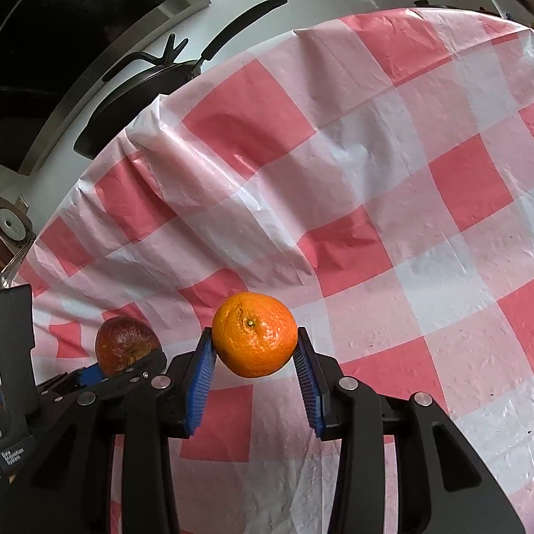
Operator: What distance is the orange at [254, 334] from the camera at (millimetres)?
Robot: 97 millimetres
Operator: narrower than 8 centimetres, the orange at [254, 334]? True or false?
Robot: true
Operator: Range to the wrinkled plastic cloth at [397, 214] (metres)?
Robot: 0.148 metres
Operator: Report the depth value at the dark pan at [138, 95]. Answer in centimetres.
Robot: 30.0 centimetres
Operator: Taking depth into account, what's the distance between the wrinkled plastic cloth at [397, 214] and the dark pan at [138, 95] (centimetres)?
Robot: 40.1 centimetres
